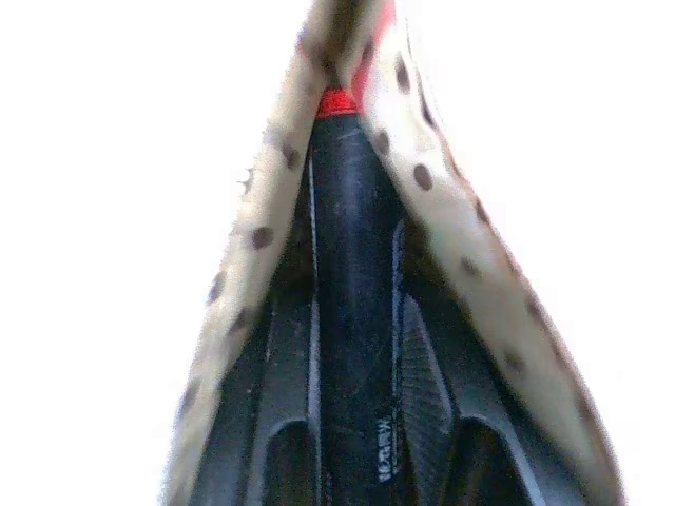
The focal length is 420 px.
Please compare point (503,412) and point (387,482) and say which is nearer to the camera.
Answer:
Point (503,412)
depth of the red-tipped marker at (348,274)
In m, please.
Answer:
0.076 metres
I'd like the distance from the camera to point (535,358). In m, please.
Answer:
0.060 metres
